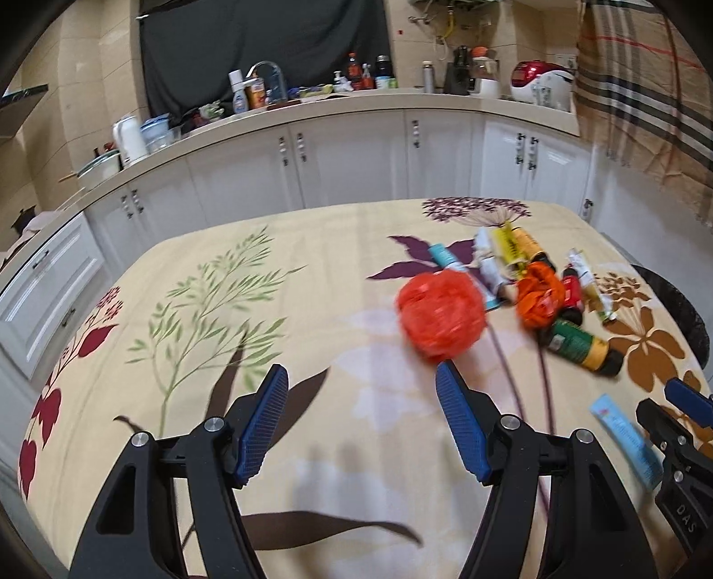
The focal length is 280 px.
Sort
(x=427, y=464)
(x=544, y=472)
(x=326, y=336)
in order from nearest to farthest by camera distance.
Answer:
1. (x=544, y=472)
2. (x=427, y=464)
3. (x=326, y=336)

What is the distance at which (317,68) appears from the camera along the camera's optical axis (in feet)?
3.898

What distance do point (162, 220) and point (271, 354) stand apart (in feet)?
3.944

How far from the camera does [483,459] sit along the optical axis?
61 millimetres

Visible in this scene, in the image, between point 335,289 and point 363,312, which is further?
point 335,289

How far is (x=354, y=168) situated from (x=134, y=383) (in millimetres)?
1046

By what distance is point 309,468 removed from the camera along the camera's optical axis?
0.430 feet

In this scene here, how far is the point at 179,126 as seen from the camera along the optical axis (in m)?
1.098

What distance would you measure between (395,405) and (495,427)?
9.6cm

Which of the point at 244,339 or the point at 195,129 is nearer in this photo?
the point at 244,339

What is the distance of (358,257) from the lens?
0.958 feet

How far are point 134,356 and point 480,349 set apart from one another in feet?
1.047

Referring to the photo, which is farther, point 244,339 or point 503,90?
point 503,90

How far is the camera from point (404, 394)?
0.542 ft

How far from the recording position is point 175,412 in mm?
161

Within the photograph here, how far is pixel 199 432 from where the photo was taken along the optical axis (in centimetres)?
6.6

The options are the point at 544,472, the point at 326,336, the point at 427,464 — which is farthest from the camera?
the point at 326,336

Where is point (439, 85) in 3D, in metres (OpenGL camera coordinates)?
(0.467, 1.180, -1.222)

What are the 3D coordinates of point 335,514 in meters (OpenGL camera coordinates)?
(-0.012, -0.117, -0.109)

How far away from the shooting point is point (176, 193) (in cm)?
94.8

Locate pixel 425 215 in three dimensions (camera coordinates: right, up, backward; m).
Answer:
(0.093, 0.100, -0.355)

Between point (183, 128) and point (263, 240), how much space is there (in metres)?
1.440

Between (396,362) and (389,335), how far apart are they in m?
0.025
